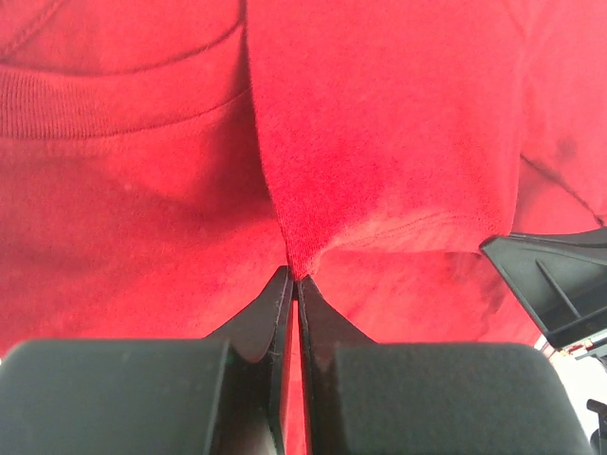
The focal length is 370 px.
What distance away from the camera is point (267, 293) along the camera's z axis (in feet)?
0.364

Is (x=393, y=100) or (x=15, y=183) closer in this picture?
(x=15, y=183)

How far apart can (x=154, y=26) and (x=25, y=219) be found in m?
0.076

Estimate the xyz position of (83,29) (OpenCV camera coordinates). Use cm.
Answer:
(-6.2, -5.9, 10.7)

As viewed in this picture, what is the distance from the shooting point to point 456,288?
0.319 m

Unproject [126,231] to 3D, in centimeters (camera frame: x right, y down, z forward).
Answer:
(-6.5, 0.0, 14.3)

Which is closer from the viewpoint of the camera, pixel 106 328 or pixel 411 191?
pixel 106 328

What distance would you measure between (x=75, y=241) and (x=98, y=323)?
0.041 meters

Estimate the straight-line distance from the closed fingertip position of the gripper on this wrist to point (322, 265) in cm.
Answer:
6.4

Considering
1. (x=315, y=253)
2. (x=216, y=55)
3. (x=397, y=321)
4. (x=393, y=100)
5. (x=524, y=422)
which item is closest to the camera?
(x=524, y=422)

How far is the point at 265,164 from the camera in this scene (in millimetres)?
149

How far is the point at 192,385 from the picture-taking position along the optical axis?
0.100ft

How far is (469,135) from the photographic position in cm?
20.9

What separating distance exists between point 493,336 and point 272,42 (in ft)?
1.376

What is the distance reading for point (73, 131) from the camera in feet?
0.381

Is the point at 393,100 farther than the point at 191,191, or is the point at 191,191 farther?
the point at 393,100

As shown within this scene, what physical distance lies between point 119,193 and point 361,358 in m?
0.126

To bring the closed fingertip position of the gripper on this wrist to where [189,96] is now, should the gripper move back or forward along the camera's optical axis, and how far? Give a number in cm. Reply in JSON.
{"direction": "back", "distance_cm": 1.9}

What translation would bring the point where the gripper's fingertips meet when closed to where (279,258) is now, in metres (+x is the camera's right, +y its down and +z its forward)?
(-0.007, -0.004, 0.043)

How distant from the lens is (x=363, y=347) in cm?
3.3

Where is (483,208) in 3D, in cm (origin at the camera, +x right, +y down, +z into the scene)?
(11.5, -1.4, 22.7)

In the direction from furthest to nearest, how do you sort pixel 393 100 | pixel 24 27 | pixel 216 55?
1. pixel 393 100
2. pixel 216 55
3. pixel 24 27

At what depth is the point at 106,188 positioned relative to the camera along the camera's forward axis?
131 mm

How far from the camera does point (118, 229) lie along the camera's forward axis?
14.1 cm

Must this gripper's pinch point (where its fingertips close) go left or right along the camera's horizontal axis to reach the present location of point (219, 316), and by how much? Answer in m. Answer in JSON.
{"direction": "left", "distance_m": 0.037}

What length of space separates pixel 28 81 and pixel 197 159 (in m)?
0.057

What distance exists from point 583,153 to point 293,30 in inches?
11.91
